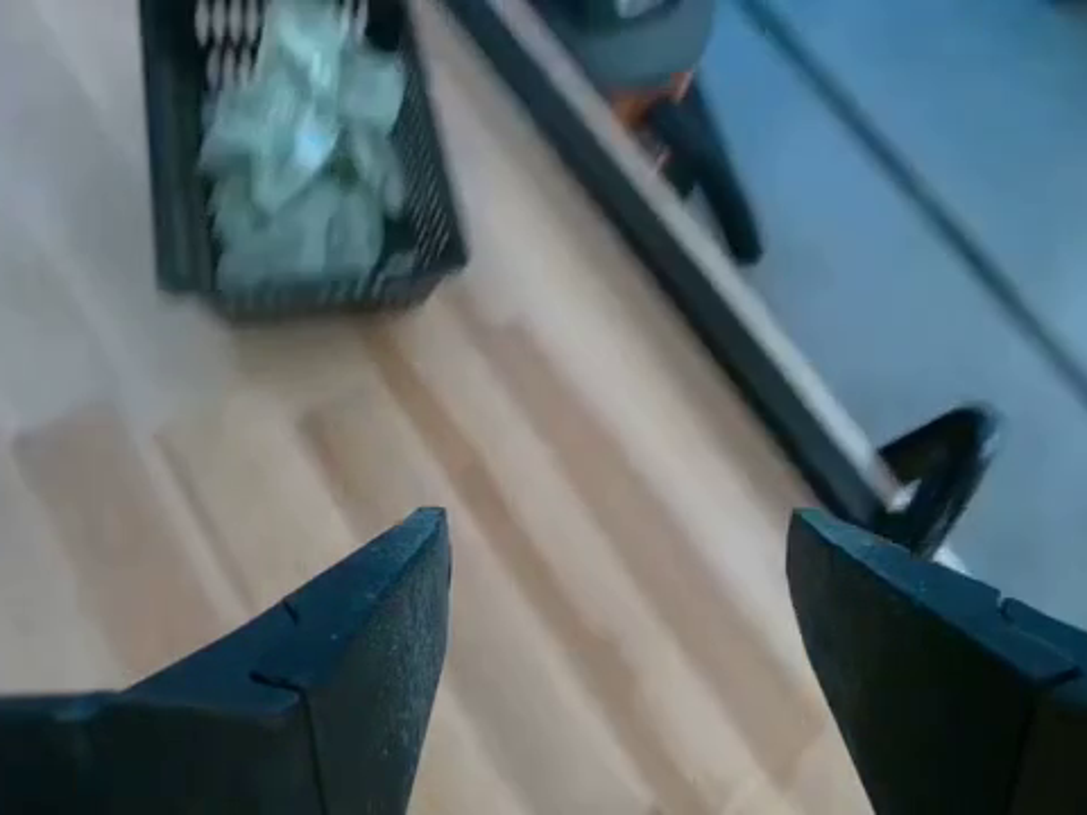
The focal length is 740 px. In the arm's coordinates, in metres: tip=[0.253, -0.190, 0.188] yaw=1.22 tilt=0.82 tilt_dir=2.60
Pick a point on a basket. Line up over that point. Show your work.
Basket: at (198, 32)
Going straight down, the gripper lands at: (487, 670)
Error right in the picture ≈ -0.147 m
Error up in the picture ≈ 0.259 m
Picture right, in the arm's axes = (cos(yaw), sin(yaw)) = (cos(1.22), sin(1.22)) = (0.344, 0.939)
Picture up, in the arm's axes = (-sin(yaw), cos(yaw)) = (-0.939, 0.344)
Move = error right × picture right + error up × picture up = -0.147 × (0.344, 0.939) + 0.259 × (-0.939, 0.344) = (-0.294, -0.049) m
Goal = tip + move = (0.253, -0.190) + (-0.294, -0.049) = (-0.041, -0.239) m
Length of the move = √((-0.294)² + (-0.049)²) = 0.298 m
Lined up before the move (within 0.02 m)? 0.298 ≥ 0.02, so no
